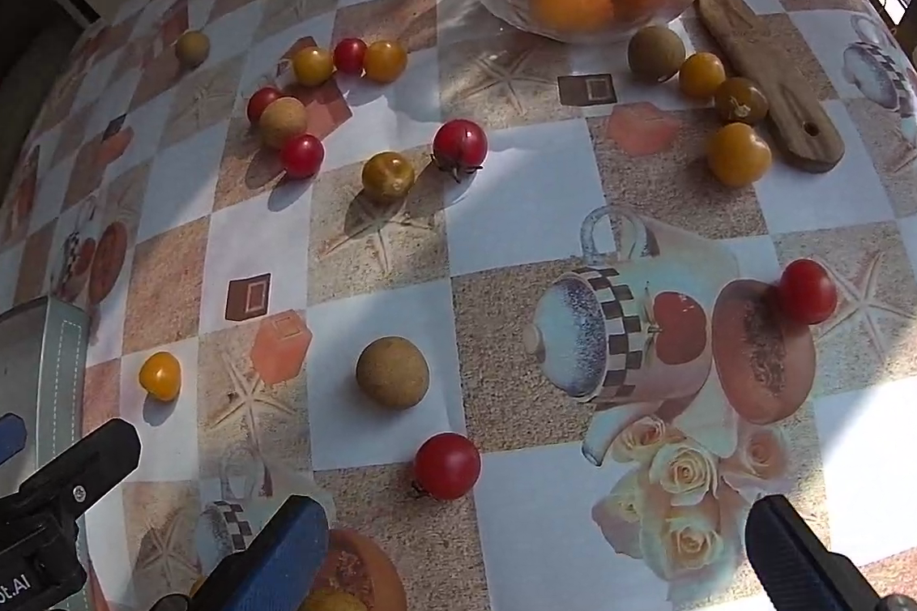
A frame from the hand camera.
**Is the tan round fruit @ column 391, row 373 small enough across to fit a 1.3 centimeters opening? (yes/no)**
no

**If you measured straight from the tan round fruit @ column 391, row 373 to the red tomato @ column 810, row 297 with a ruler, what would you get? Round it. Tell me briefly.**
Looks like 14 centimeters.

